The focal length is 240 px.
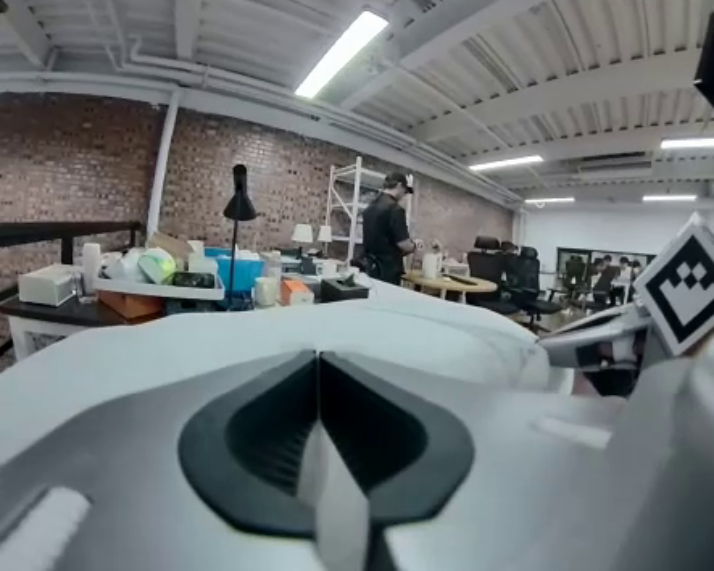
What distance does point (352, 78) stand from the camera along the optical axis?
214.1cm

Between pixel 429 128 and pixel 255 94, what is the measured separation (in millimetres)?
2629

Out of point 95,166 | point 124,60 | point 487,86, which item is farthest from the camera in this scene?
point 487,86

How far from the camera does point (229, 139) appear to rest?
2238 mm

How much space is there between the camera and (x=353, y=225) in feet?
8.869

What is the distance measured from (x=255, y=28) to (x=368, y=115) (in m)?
2.152

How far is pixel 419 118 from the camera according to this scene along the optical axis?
10.495 ft

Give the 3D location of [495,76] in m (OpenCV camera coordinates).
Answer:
(1.690, -2.197, 2.007)

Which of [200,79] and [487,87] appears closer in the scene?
[200,79]

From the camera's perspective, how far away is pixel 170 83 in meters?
1.562

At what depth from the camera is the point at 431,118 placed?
10.431 feet

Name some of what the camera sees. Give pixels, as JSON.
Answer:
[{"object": "white cloth", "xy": [329, 504]}]

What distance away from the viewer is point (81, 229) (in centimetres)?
77.9

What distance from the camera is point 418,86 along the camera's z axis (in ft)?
7.800

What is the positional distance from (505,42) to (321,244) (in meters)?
3.067

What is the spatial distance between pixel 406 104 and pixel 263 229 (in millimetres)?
2619

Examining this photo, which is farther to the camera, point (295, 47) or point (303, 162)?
point (303, 162)

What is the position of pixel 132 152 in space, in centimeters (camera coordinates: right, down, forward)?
(-235.3, -132.9, 165.4)
